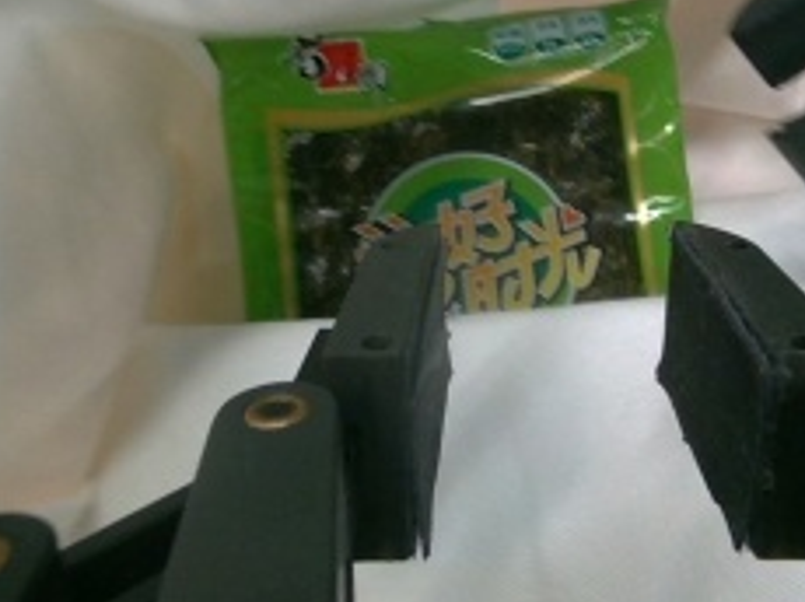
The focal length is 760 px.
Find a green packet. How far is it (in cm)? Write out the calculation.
Position in the image: (484, 124)
Edge pixels: (233, 187), (682, 142)
Size in pixels = sqrt((682 - 233)^2 + (187 - 142)^2) = 451 px
Actual size: about 10.6 cm
Depth = focal length * actual size / size in pixels = 760 * 10.6 / 451 = 17.9 cm
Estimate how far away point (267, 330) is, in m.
0.15
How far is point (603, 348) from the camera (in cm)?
14.4
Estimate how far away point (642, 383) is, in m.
0.14
